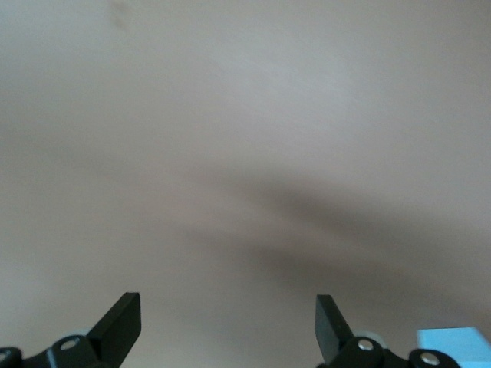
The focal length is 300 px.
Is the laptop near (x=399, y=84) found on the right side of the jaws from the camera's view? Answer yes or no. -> no laptop visible
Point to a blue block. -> (x=453, y=343)
